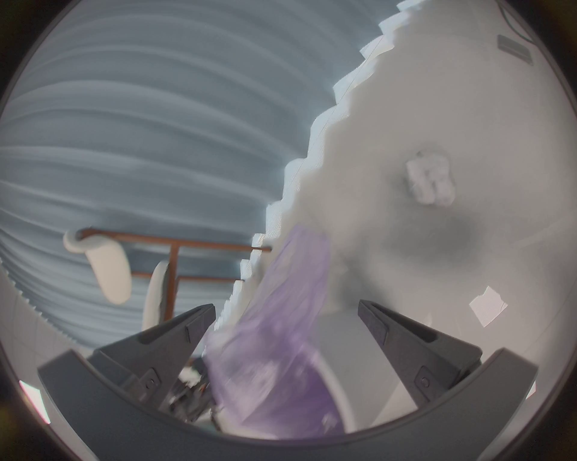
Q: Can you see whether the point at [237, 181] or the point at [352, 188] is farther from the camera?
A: Of the point at [237, 181] and the point at [352, 188], the more remote from the camera is the point at [237, 181].
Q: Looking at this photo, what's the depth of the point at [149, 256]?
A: The picture puts the point at [149, 256] at a depth of 58.5 cm.
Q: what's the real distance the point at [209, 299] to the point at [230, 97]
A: The distance of the point at [209, 299] from the point at [230, 97] is about 106.0 cm.
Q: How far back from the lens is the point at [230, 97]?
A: The point at [230, 97] lies at roughly 34.4 cm from the camera.
